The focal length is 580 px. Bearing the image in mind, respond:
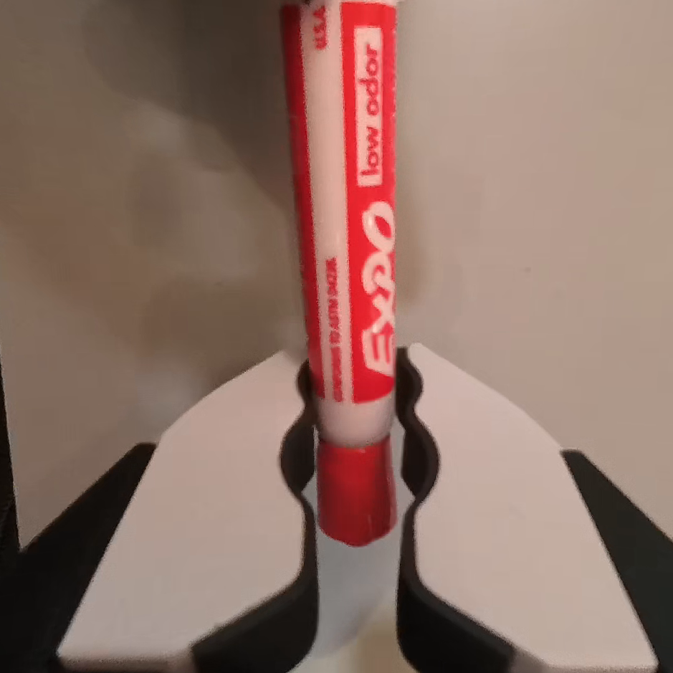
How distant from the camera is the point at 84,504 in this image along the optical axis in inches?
3.28

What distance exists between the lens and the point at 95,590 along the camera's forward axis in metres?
0.070

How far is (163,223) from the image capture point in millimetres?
170

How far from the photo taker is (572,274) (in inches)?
6.91

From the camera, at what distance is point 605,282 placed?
17.6 centimetres

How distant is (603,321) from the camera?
177 millimetres

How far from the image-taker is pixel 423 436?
3.85 inches

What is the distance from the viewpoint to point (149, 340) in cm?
17.1

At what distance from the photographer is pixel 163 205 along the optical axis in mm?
169
